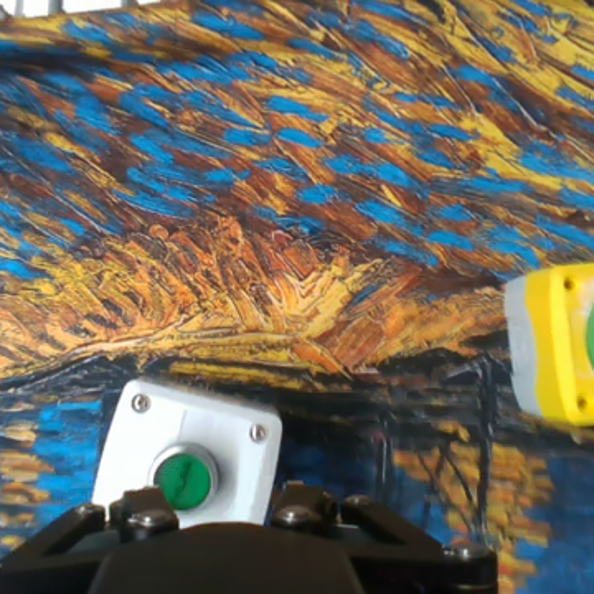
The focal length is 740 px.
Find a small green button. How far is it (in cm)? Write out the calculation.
Pixel: (183, 476)
Edge pixels: (168, 457), (202, 502)
Apparent size = √((202 − 168)² + (502 − 457)²) = 56 px
Real size ≈ 2.3 cm
Depth = focal length × real size ÷ apparent size = 740 × 2.3 ÷ 56 = 30.4 cm
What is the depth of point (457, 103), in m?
0.399
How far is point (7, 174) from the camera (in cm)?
40.3
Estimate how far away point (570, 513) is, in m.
0.383
